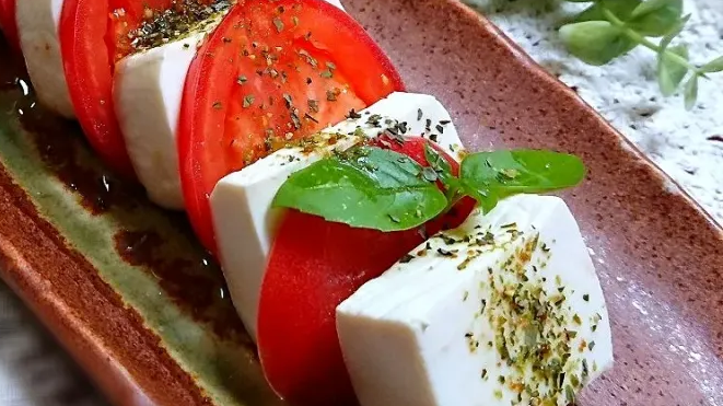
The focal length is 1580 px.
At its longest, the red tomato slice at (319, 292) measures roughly 5.9 centimetres.
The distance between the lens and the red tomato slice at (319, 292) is 32.5 centimetres.
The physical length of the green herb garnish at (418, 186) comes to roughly 6.4 centimetres.
